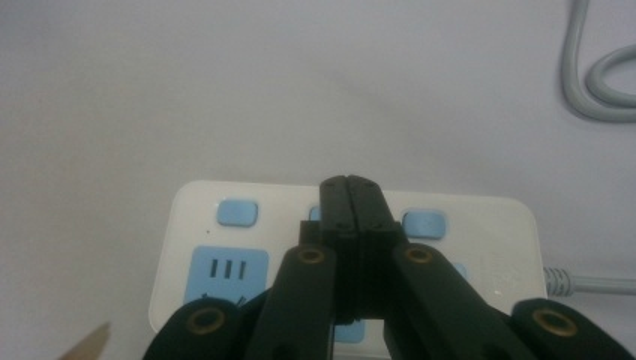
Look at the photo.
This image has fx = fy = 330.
Find the distance between pixel (405, 329) and the camera. Give it in centimeters.
=> around 6.5 centimeters
How far is pixel (479, 140) from me, looking through this camera? Give it in centimeters.
=> around 19.1 centimeters
Quick check: how far is pixel (405, 329) from pixel (479, 140)? Give it in centimeters.
=> around 15.8 centimeters
